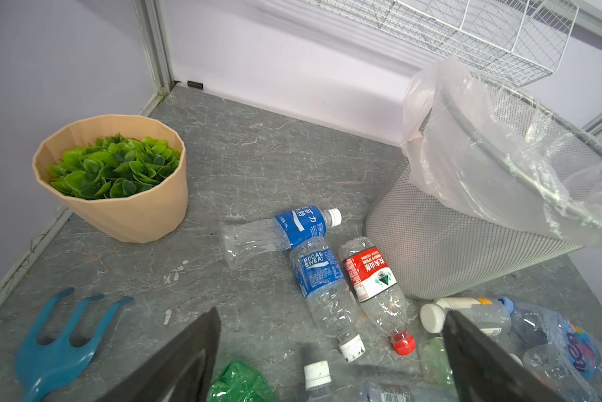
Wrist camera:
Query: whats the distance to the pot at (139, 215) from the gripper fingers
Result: Roughly 28 cm.
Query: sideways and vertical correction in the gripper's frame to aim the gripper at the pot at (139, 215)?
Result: 22 cm to the left; 5 cm down.
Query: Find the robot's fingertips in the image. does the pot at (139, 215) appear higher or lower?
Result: Higher.
